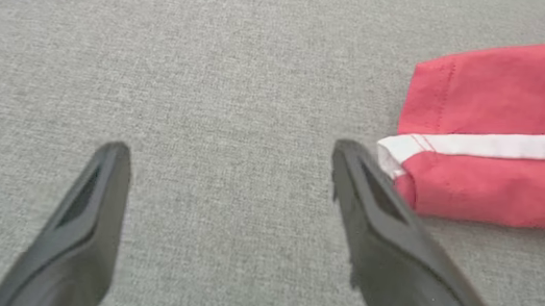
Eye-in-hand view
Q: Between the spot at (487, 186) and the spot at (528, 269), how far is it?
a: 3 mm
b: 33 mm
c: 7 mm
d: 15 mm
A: b
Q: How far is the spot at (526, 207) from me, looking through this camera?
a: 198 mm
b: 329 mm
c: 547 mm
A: a
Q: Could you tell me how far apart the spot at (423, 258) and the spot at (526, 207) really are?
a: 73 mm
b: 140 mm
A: b
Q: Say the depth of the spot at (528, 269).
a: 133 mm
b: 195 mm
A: b
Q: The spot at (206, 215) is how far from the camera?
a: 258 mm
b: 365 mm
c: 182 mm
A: c
